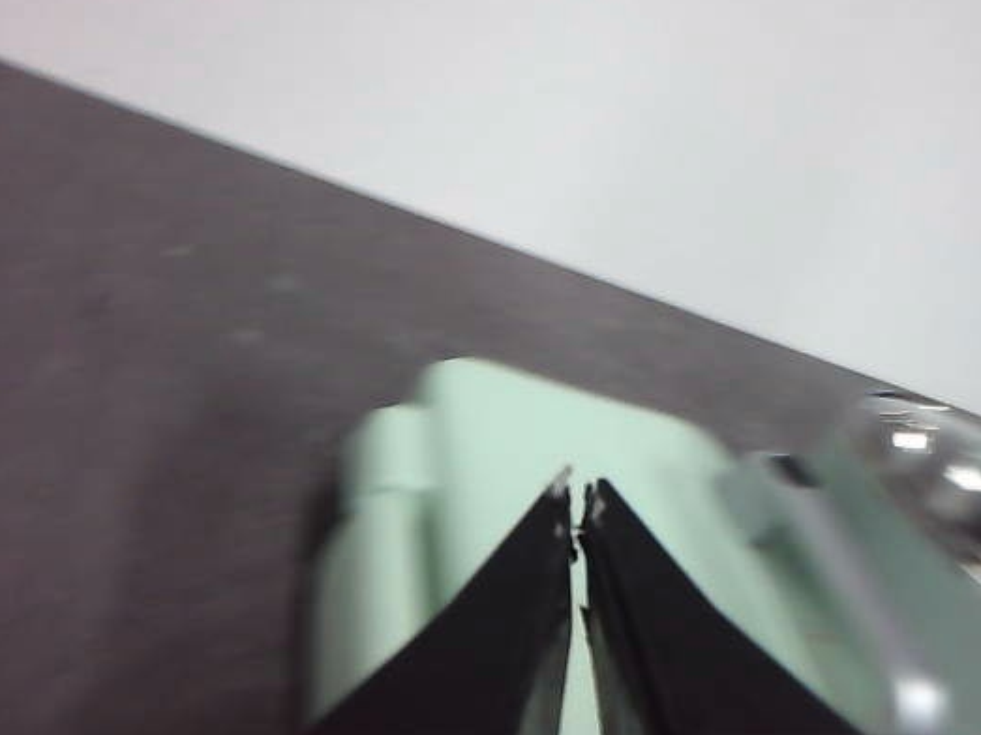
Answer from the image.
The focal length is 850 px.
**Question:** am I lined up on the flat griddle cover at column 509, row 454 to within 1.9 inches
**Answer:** no

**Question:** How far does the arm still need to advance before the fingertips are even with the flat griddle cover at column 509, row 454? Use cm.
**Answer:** 19.5 centimeters.

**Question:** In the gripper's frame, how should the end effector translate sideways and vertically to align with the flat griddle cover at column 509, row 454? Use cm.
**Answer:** Left by 2.9 centimeters, down by 10.6 centimeters.

